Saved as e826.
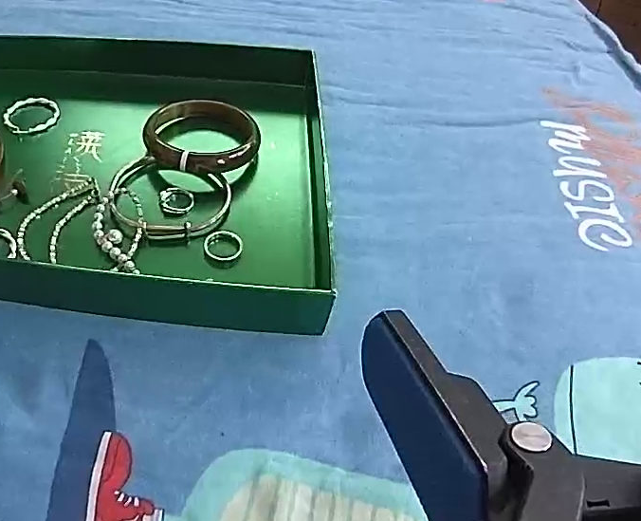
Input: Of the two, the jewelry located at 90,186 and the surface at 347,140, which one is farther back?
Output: surface at 347,140
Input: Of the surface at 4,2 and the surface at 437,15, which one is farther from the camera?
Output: surface at 437,15
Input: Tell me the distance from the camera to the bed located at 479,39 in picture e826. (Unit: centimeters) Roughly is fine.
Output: 55
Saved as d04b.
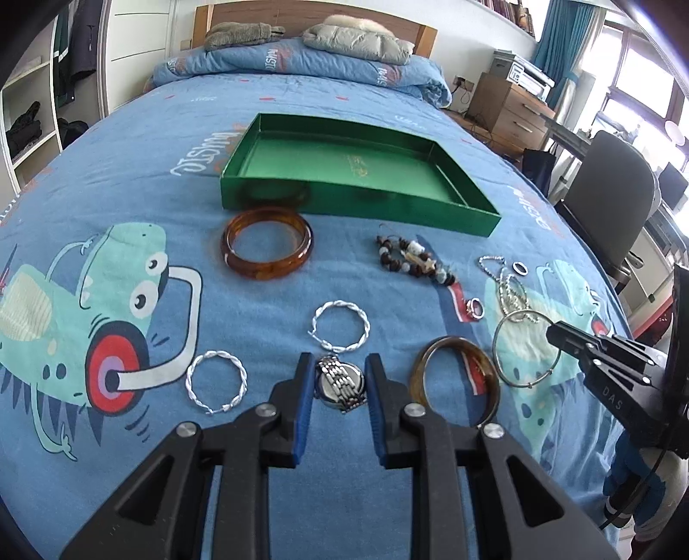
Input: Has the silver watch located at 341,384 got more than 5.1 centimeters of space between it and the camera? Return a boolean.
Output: true
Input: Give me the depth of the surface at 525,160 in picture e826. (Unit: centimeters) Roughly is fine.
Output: 42
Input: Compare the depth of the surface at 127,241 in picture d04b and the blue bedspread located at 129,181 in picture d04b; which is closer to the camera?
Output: surface at 127,241 in picture d04b
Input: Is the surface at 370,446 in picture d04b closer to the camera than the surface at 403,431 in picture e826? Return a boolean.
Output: false
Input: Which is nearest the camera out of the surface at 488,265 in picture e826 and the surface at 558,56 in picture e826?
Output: surface at 488,265 in picture e826
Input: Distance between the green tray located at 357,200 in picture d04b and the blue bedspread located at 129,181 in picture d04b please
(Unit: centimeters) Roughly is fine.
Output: 29
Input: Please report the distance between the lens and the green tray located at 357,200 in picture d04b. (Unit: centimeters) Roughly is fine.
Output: 23
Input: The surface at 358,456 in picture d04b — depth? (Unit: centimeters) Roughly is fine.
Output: 13
